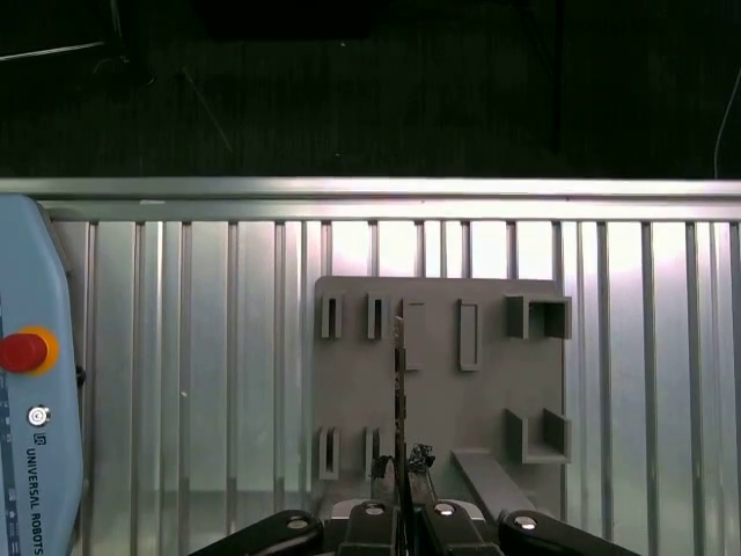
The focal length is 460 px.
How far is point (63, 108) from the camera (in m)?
1.21
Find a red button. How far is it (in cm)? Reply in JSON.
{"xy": [24, 352], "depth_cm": 32.7}
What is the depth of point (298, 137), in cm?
121.8
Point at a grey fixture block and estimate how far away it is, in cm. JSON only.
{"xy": [536, 317], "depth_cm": 38.5}
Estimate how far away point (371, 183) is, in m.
0.39
